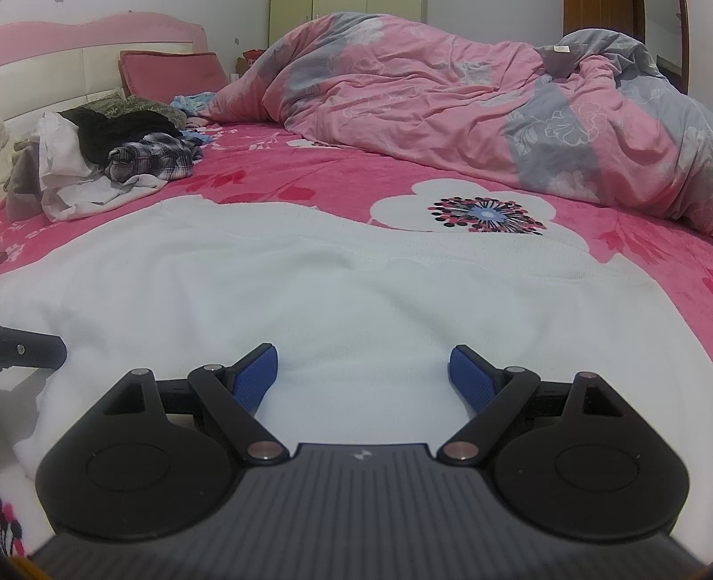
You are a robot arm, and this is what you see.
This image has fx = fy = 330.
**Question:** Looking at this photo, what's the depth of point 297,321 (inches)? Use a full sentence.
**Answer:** From the lens, point 297,321 is about 6.7in away.

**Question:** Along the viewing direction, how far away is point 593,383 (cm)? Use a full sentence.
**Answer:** Along the camera's viewing axis, point 593,383 is 7.4cm out.

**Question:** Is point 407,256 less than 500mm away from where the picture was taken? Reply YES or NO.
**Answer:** YES.

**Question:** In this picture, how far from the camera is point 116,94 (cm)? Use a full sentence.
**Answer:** The distance between the lens and point 116,94 is 83.5cm.

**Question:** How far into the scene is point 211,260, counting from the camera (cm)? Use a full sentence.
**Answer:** The depth of point 211,260 is 21.6cm.

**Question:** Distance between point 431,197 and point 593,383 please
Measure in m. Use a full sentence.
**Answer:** Point 431,197 and point 593,383 are 0.344m apart.

